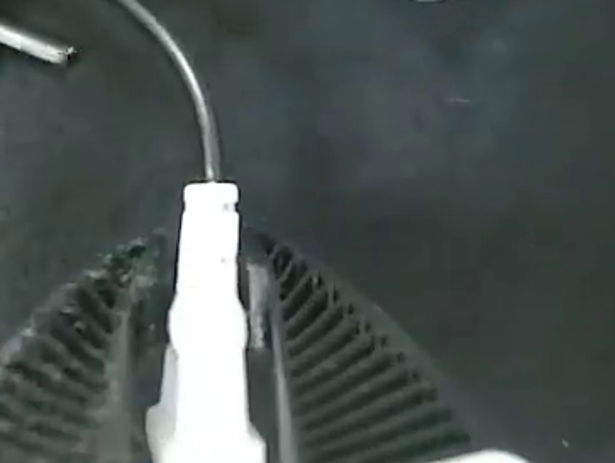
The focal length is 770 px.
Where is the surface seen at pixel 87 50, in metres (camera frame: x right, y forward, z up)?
(-0.041, 0.138, 0.033)

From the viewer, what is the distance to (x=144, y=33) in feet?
0.46

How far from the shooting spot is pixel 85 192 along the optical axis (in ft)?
0.47

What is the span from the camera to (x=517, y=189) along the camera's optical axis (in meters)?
0.16

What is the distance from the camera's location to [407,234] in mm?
159

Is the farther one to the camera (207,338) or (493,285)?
(493,285)

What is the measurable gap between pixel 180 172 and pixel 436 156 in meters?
0.05

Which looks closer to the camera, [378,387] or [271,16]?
[378,387]

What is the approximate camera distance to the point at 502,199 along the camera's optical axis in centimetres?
16.2

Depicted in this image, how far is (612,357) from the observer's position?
175 millimetres

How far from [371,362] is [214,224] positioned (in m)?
0.04

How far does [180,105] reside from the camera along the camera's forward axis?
14.4 centimetres

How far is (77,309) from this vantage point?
0.11m

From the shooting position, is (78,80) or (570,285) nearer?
(78,80)

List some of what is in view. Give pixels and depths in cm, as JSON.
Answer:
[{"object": "plug", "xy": [205, 340], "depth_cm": 11.7}]

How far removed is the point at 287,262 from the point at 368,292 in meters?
0.04

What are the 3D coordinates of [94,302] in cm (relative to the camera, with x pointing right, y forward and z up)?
(-3.0, 10.9, -1.0)

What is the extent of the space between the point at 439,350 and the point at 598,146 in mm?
54
